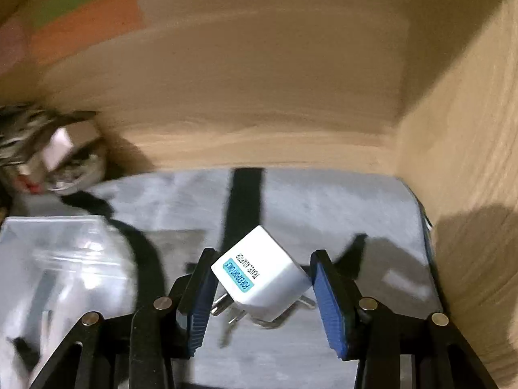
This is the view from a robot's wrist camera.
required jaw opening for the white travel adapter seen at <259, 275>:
2.9 centimetres
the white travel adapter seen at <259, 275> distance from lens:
9.5 centimetres
